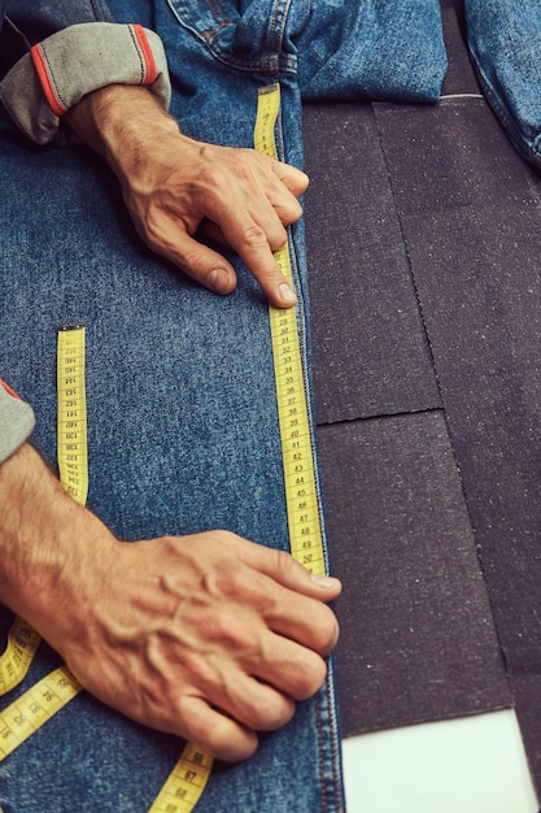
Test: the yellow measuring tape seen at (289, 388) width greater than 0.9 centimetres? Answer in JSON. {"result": true}
